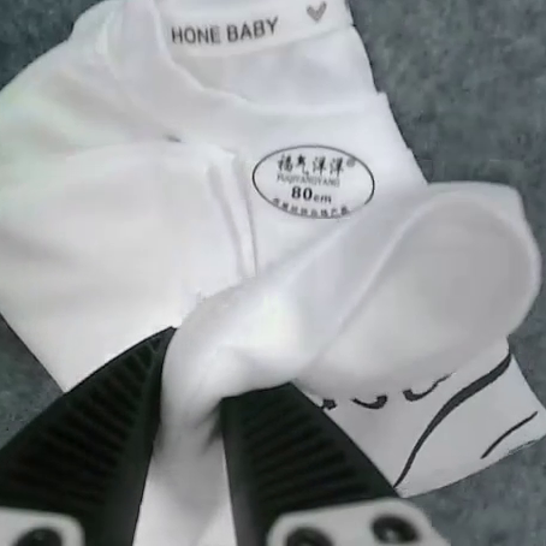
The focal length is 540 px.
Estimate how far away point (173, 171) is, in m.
0.14
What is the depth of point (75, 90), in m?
0.14
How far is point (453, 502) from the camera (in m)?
0.22
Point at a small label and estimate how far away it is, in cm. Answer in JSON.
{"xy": [318, 182], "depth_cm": 14.1}
